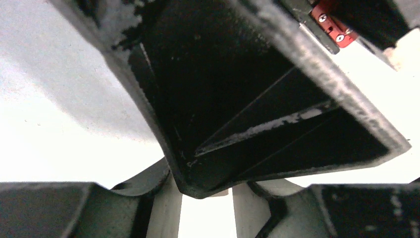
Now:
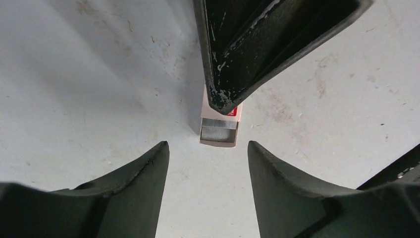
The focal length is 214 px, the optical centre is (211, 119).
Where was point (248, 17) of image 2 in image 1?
moved
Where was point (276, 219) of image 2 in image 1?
on the gripper
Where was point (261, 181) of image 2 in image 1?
on the gripper
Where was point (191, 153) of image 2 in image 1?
hidden
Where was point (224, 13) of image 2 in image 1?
moved
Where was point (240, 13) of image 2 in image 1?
moved
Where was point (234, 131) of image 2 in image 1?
moved
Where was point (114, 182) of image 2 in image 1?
on the gripper
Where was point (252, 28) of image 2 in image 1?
moved
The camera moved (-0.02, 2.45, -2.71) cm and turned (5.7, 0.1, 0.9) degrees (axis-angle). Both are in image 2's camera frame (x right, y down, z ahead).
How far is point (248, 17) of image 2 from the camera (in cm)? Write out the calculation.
Match in image 1: it moved, so can't triangulate
Depth ≈ 8.8 cm
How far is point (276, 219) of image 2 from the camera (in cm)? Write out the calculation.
Match in image 1: it moves with the camera, so can't triangulate
Depth ≈ 8.5 cm
